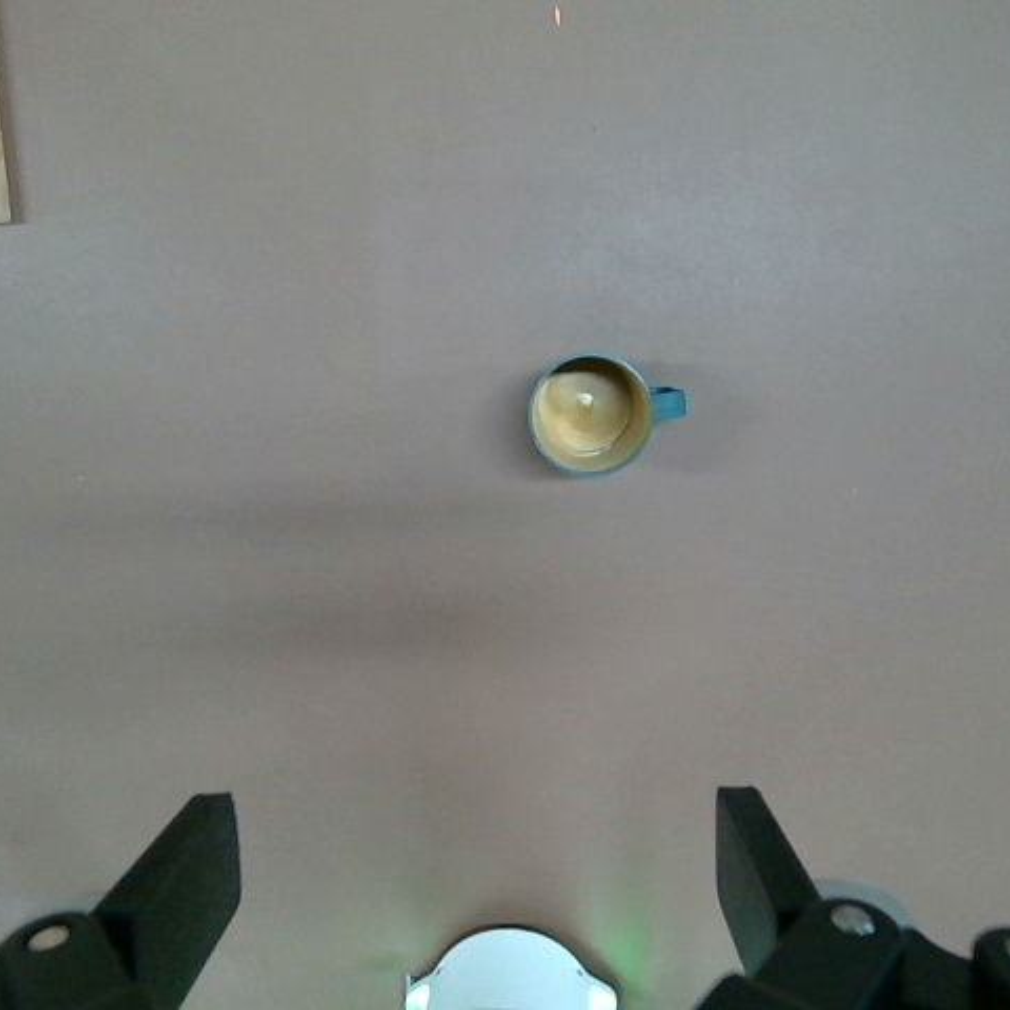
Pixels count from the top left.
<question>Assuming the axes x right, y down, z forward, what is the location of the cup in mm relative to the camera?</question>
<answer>(48, -71, 625)</answer>
